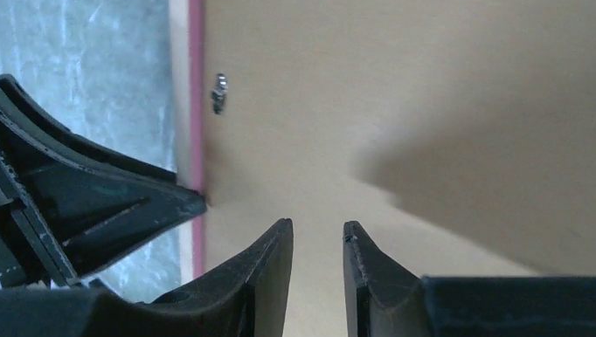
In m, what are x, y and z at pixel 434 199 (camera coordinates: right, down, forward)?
(0.054, 0.012, 0.146)

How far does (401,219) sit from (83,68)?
294 millimetres

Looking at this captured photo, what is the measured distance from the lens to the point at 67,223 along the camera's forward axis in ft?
0.675

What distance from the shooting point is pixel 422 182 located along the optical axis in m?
0.147

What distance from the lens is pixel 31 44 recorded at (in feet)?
1.235

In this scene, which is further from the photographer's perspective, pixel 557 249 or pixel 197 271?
pixel 197 271

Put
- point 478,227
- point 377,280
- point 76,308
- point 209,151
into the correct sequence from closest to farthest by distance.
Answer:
point 76,308 < point 377,280 < point 478,227 < point 209,151

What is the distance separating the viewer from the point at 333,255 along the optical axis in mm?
194

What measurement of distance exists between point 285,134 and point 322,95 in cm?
3.1

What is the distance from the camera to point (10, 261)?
0.188 meters

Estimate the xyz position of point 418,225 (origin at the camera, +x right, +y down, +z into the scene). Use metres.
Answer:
(0.051, 0.024, 0.155)

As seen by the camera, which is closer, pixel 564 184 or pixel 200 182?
pixel 564 184

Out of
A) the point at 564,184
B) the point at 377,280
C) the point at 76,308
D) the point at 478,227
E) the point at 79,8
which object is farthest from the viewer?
the point at 79,8

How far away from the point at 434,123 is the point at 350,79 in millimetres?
39

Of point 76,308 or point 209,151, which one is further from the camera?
point 209,151

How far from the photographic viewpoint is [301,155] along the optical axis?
186 mm

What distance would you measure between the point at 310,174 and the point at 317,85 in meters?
0.044

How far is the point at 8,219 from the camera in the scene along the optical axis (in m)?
0.189

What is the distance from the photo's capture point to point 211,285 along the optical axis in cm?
8.2

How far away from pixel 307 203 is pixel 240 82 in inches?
2.78

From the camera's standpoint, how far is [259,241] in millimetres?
116

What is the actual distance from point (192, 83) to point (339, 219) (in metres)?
0.112

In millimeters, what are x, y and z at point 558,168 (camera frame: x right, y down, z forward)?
(84, 0, 114)
